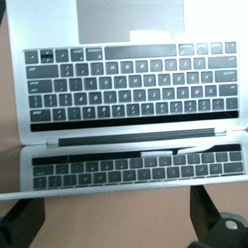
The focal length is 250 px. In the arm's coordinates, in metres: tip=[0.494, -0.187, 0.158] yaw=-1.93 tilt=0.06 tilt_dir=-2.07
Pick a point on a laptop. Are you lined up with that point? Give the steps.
Laptop: at (129, 11)
Spot straight below the gripper: (118, 183)
Error right in the picture ≈ 0.016 m
Error up in the picture ≈ 0.154 m
Picture right, in the arm's axes = (cos(yaw), sin(yaw)) = (cos(-1.93), sin(-1.93)) = (-0.352, -0.936)
Picture up, in the arm's axes = (-sin(yaw), cos(yaw)) = (0.936, -0.352)
Move = error right · picture right + error up · picture up = 0.016 · (-0.352, -0.936) + 0.154 · (0.936, -0.352) = (0.139, -0.069) m
Goal = tip + move = (0.494, -0.187) + (0.139, -0.069) = (0.633, -0.256) m
Length of the move = √(0.139² + (-0.069)²) = 0.155 m
Lined up (within 0.02 m)? 0.155 ≥ 0.02, so no
